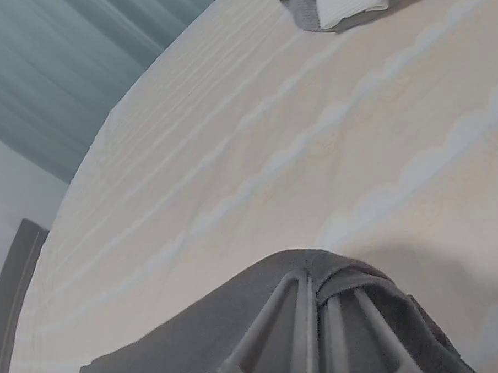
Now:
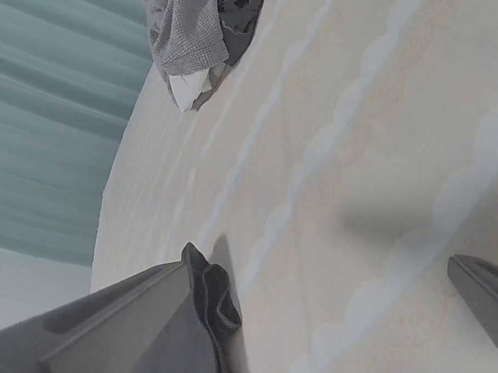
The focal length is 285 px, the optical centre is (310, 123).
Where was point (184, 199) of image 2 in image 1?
[305, 142]
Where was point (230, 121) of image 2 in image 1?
[450, 51]
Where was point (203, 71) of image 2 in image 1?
out of view
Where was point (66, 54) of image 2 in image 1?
out of view
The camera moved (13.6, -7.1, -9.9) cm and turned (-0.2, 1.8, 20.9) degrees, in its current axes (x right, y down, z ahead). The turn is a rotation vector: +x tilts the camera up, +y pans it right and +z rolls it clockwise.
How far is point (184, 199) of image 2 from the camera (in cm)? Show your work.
Match in image 1: (305, 142)
Lens distortion: too large to triangulate
Depth by eye ~ 29.7 cm
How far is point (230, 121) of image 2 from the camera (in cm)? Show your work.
Match in image 1: (450, 51)
Lens distortion: too large to triangulate
Depth by eye ~ 26.5 cm
